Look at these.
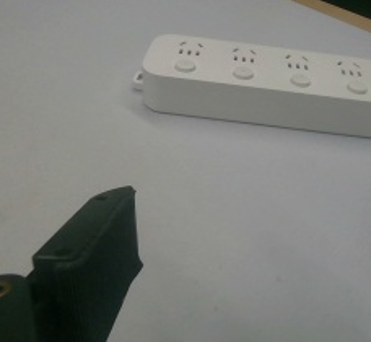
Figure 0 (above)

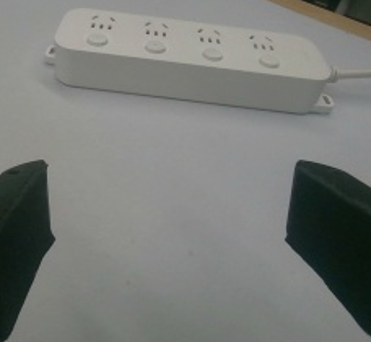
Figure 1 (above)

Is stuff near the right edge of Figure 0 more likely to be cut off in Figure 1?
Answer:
no
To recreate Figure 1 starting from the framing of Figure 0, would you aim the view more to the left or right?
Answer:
right
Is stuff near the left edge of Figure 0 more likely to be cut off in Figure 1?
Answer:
yes
